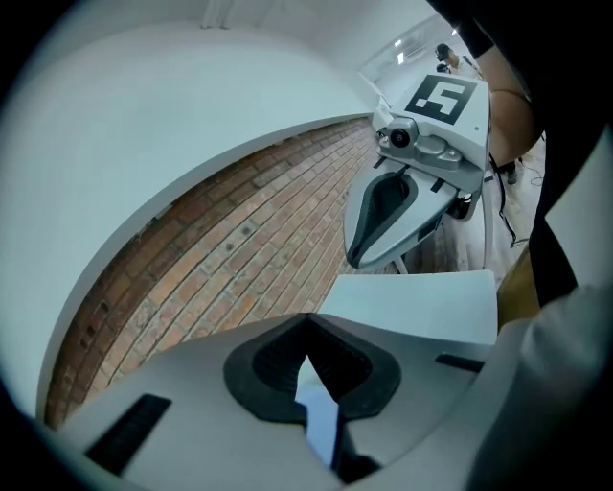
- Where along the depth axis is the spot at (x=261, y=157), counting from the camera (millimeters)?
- 624 millimeters
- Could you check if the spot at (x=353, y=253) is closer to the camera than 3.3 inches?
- nope
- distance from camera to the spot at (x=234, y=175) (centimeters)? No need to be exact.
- 54 centimeters
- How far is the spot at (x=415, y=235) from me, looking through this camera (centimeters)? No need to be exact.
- 10 centimeters
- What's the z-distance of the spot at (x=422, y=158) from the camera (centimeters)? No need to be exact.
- 10 centimeters
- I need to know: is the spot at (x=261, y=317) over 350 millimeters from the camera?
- yep
